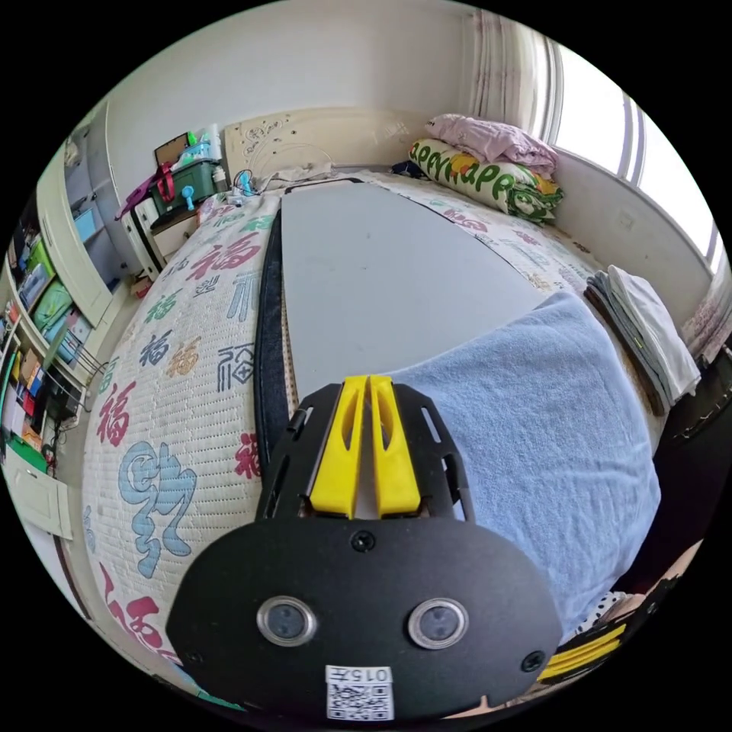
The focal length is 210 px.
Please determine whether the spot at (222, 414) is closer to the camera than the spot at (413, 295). yep
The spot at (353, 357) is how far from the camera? 0.300 metres
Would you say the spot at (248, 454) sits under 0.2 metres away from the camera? nope
